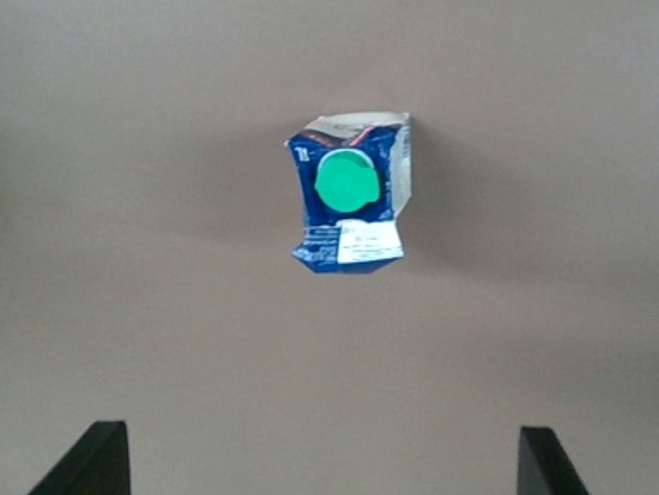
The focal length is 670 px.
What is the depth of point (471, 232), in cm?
56.0
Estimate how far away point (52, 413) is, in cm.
62.2
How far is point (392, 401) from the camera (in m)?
0.595
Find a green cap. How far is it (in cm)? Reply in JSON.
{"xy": [348, 185], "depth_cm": 35.5}
